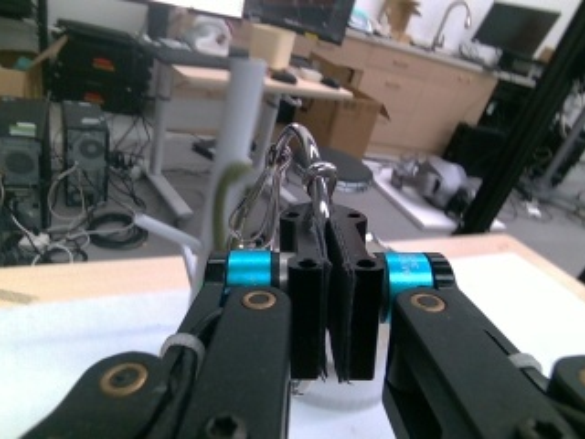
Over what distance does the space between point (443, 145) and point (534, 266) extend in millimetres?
2940

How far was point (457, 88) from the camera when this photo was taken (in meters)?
3.22

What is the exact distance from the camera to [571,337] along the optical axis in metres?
0.55

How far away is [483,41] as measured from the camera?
11.432 ft

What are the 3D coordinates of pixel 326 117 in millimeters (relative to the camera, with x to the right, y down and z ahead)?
(202, -612, 2399)

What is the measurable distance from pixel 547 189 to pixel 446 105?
3.849ft

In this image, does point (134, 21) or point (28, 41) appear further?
point (134, 21)

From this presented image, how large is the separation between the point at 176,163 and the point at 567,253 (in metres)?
2.50

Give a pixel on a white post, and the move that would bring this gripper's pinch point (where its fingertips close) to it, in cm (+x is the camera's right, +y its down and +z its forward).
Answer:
(247, 117), offset (-3.2, -6.6, 11.4)

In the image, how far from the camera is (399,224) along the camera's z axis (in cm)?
225.4

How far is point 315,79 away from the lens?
1.75 m

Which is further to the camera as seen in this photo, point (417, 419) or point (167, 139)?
point (167, 139)

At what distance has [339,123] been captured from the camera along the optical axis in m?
2.32

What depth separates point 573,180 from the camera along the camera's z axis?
3835 millimetres

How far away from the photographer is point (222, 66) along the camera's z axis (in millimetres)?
1485

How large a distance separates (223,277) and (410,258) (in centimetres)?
4.0

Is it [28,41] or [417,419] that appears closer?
[417,419]

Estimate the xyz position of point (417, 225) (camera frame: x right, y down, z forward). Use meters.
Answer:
(0.714, 0.036, 2.288)
